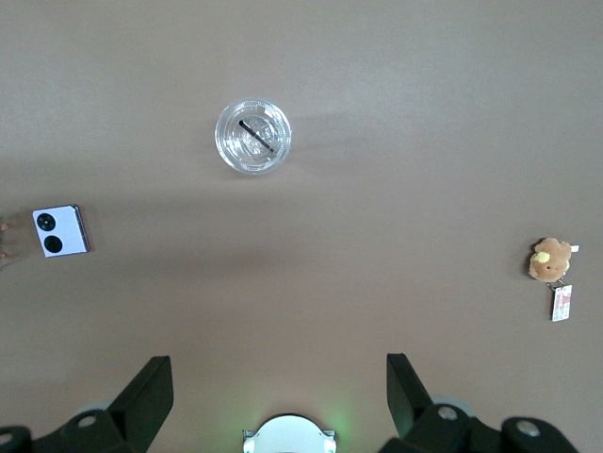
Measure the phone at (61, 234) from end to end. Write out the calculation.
Real size ≈ 8.5 cm
Endpoints: (54, 207), (67, 255)
Apparent size = √((67 - 54)² + (255 - 207)²) = 50 px
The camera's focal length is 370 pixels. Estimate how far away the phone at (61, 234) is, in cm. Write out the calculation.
Distance from the camera = focal length × real size / apparent size = 370 × 8.5 / 50 = 62.9 cm
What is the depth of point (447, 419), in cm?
10.1
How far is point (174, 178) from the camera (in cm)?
62.3
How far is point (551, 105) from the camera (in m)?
0.59
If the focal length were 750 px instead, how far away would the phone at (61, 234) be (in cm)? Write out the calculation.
Distance from the camera = focal length × real size / apparent size = 750 × 8.5 / 50 = 127.5 cm
